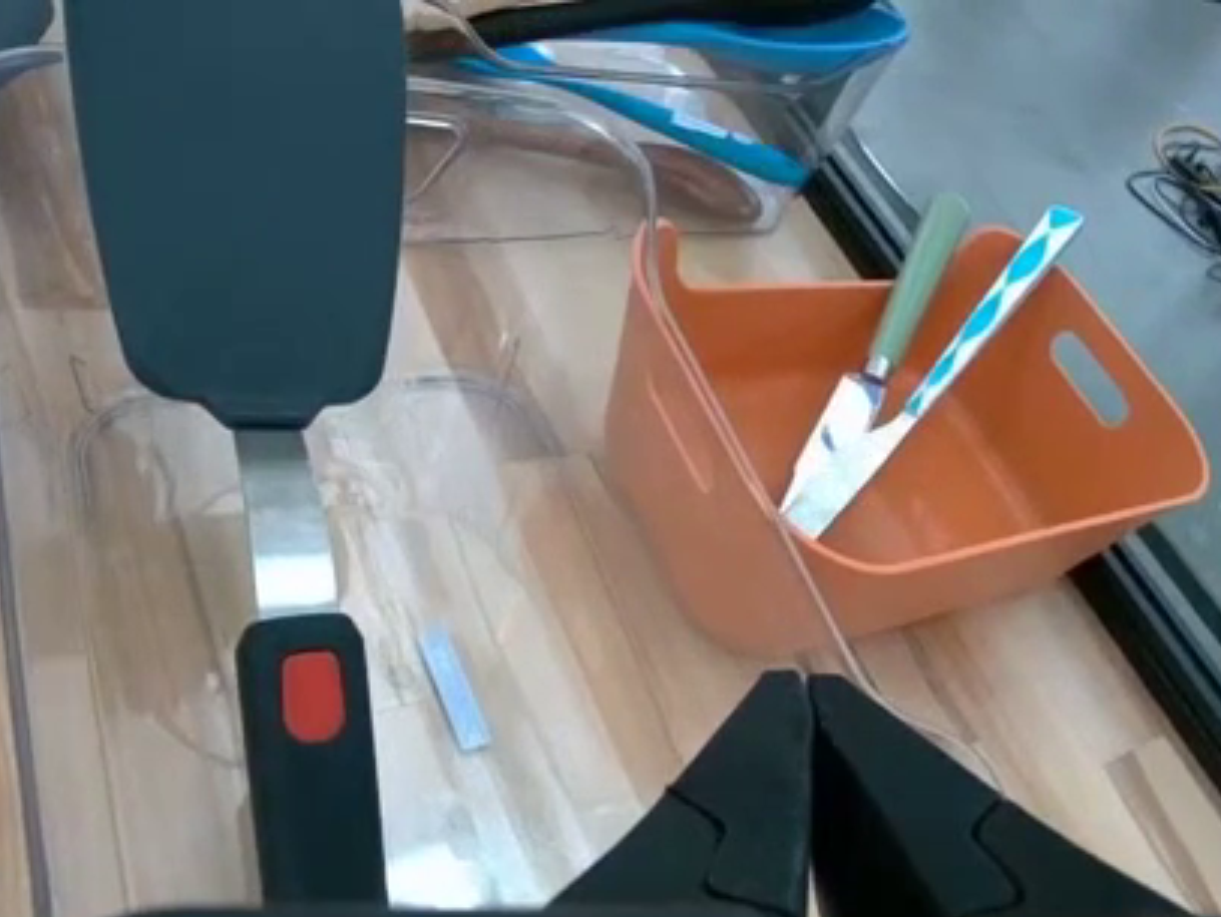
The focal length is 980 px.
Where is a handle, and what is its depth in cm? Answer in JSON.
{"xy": [302, 650], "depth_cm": 21.3}
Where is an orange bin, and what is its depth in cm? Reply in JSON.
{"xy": [1036, 467], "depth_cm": 42.1}
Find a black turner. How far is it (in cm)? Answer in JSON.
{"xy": [236, 91], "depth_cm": 23.3}
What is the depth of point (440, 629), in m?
0.297
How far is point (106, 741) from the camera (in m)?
0.244
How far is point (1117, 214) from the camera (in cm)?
279.5
